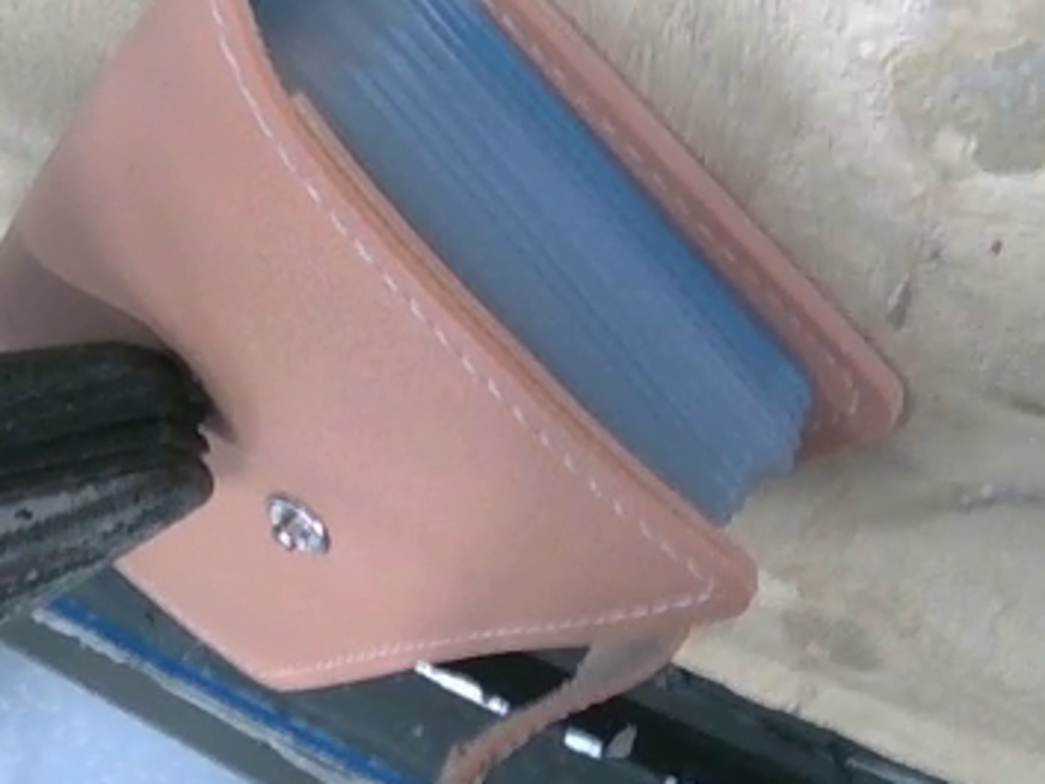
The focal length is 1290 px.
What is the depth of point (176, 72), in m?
0.10
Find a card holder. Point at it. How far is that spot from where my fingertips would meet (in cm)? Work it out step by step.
Where the fingertips would meet: at (457, 767), depth ≈ 14.8 cm
Card holder: at (368, 202), depth ≈ 9.9 cm
Forward = object depth - fingertip depth = 9.9 - 14.8 = -4.9 cm
Right of the fingertips ≈ -0.6 cm
Down from the fingertips ≈ -5.2 cm
Total distance = √(forward² + right² + down²) = √((-4.9)² + (-0.6)² + (-5.2)²) = 7.2 cm
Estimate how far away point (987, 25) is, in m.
0.09
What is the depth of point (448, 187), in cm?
10.4
